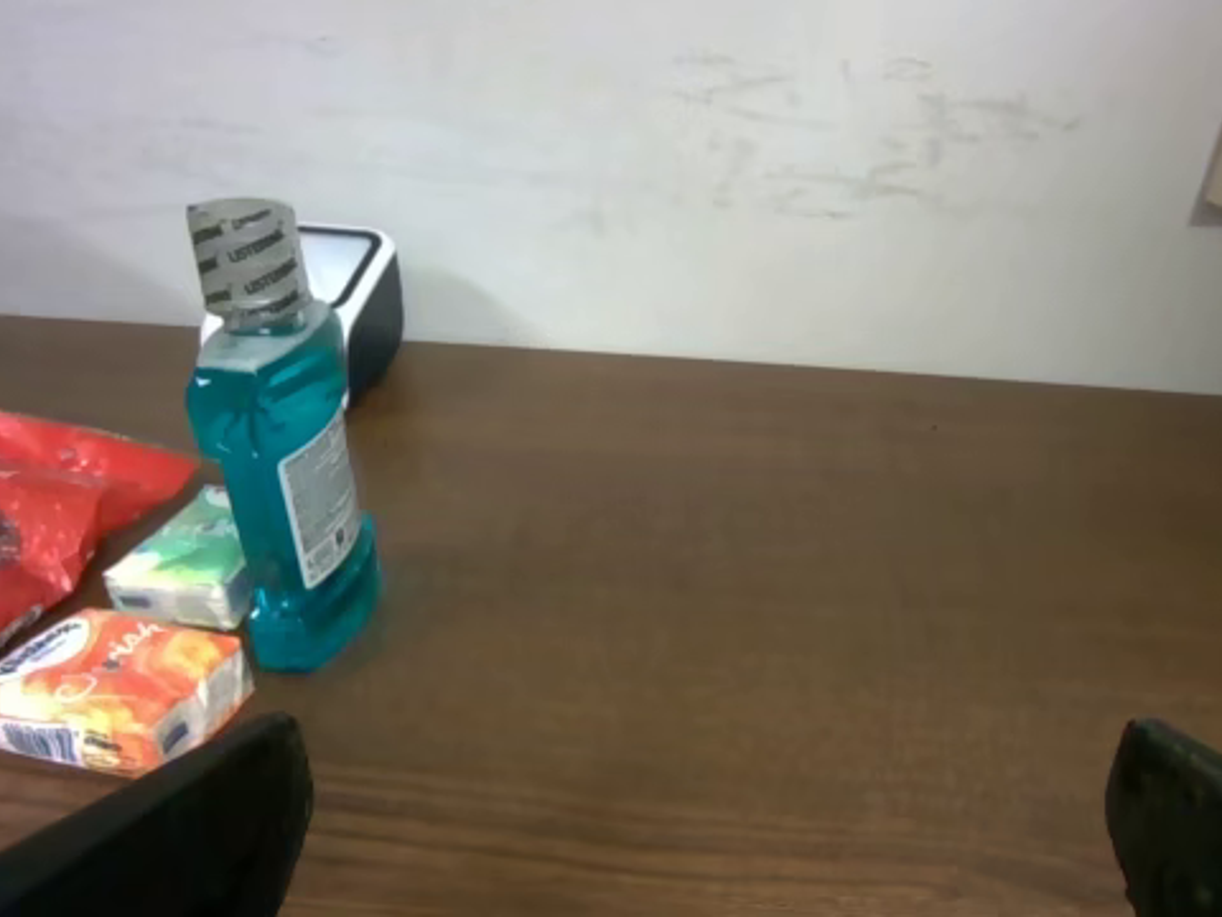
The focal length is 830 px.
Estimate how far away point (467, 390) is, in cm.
56.2
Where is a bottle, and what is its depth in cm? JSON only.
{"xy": [268, 378], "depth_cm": 27.1}
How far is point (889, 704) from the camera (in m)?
0.334
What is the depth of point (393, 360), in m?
0.601
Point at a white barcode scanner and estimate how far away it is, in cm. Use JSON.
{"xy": [347, 253], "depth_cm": 53.8}
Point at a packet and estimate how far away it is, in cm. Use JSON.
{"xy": [110, 696], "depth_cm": 27.1}
